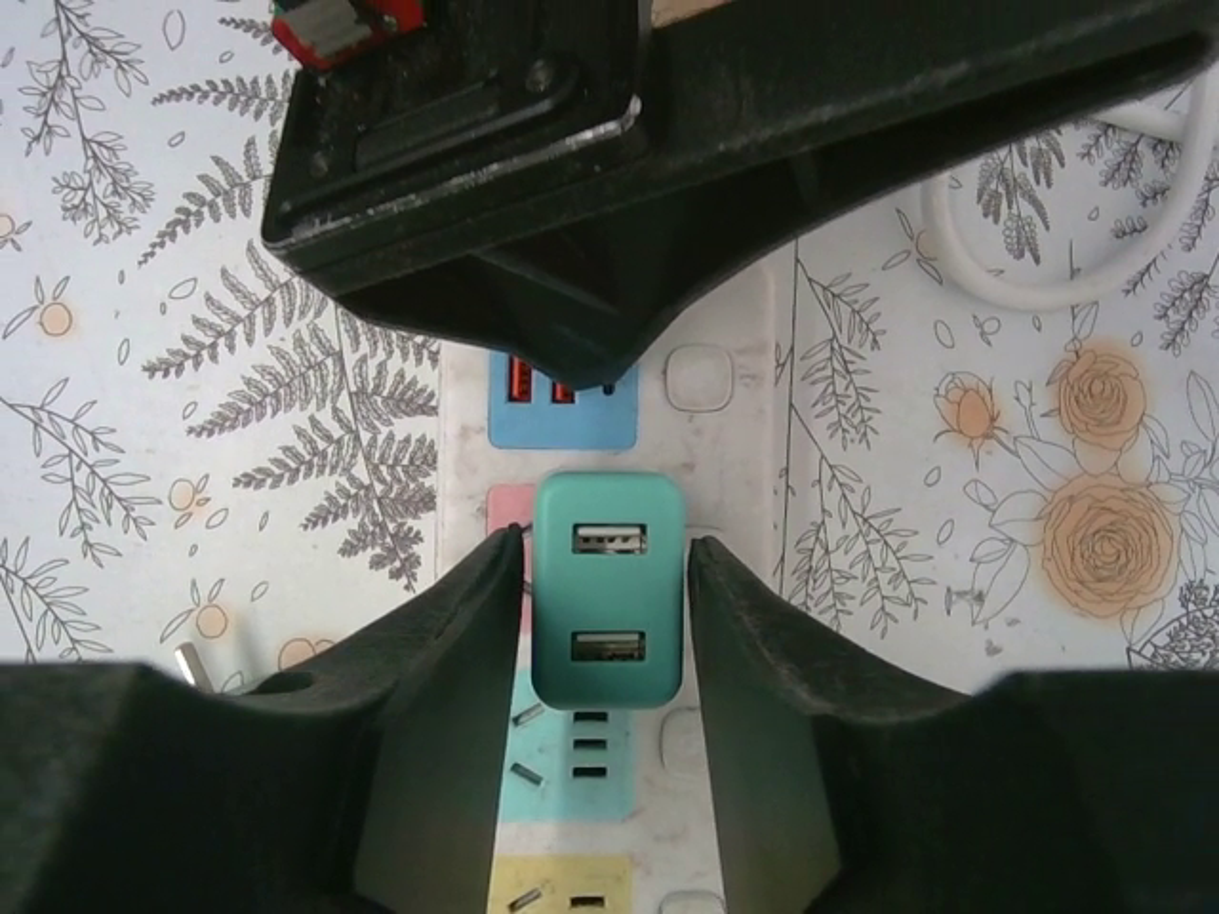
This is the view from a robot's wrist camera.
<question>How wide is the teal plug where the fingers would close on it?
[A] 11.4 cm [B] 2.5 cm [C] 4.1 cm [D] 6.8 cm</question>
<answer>B</answer>
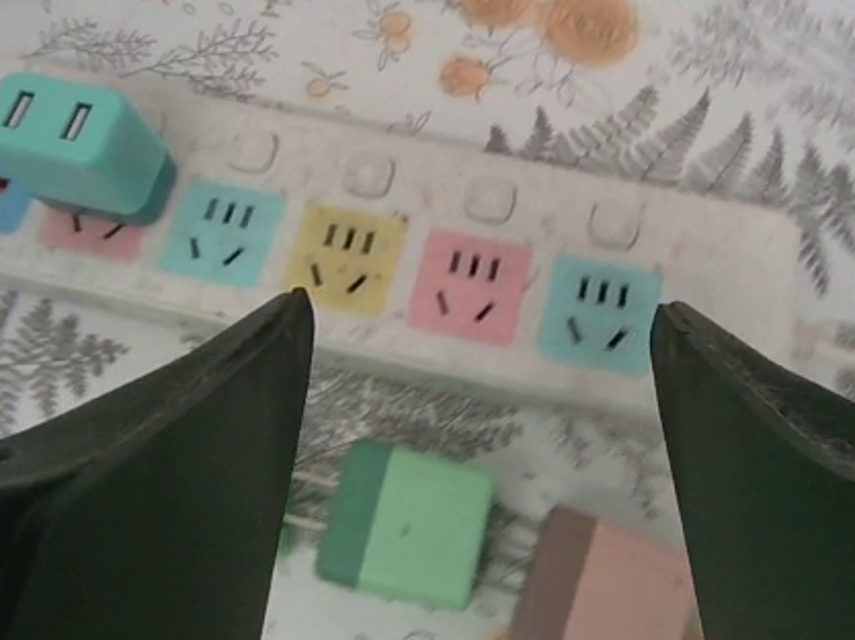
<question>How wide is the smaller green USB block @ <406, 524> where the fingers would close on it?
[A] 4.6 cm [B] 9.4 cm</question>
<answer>A</answer>
